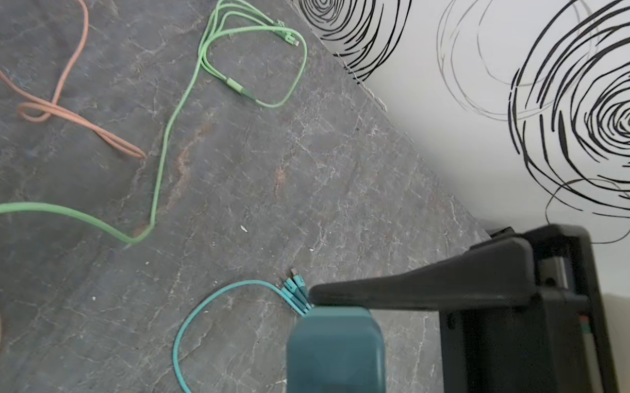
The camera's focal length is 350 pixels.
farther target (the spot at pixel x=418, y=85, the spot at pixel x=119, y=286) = spot at pixel x=418, y=85
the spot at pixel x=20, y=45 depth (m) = 0.35
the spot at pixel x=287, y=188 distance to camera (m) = 0.42
